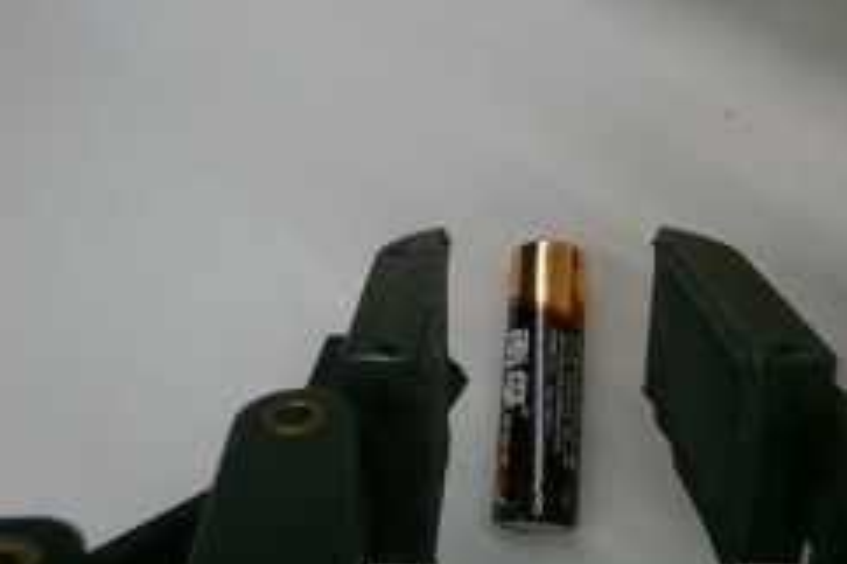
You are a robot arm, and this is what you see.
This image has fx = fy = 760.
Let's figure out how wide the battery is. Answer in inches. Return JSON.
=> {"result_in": 0.5}
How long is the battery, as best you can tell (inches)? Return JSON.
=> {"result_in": 1.9}
